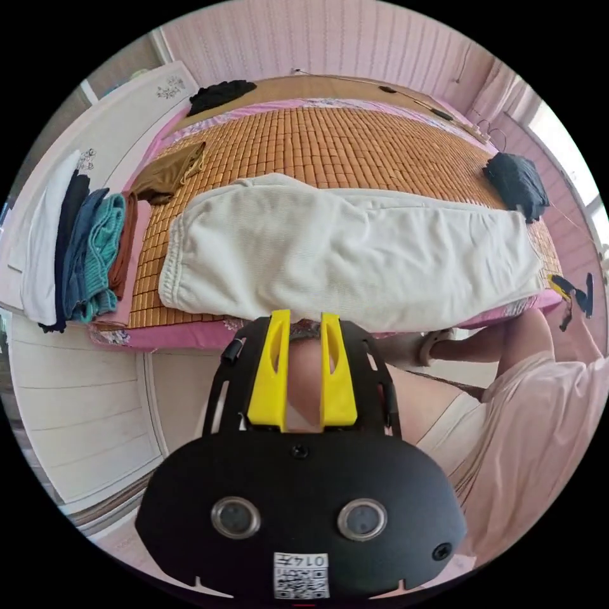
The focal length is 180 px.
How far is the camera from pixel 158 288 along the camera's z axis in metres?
0.265

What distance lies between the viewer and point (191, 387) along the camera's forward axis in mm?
771

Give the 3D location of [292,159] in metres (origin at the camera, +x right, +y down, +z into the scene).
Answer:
(-0.033, -0.368, 0.343)

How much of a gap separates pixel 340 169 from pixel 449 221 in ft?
0.864

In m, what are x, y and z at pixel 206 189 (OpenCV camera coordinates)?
(-0.250, -0.304, 0.345)

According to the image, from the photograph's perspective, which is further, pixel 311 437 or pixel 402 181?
pixel 402 181

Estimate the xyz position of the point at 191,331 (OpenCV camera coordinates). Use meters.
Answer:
(-0.213, 0.038, 0.291)

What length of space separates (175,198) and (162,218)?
0.220 ft

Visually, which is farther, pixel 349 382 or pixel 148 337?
pixel 148 337

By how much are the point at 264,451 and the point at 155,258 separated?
0.467m

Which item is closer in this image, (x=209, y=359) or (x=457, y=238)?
(x=457, y=238)

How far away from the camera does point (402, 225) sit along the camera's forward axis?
0.269 metres

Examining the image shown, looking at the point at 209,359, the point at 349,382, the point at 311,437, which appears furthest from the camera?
the point at 209,359

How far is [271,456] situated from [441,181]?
0.630m

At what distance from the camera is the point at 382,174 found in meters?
0.327

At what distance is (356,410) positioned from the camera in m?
0.063

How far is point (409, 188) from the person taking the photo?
1.042 ft

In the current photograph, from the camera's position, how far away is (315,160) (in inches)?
13.25

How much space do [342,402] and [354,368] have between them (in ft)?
0.062

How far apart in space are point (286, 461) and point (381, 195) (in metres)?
0.387

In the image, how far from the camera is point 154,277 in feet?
1.014

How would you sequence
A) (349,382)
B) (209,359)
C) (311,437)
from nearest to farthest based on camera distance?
(311,437) → (349,382) → (209,359)

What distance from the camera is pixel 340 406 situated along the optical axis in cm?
6.5
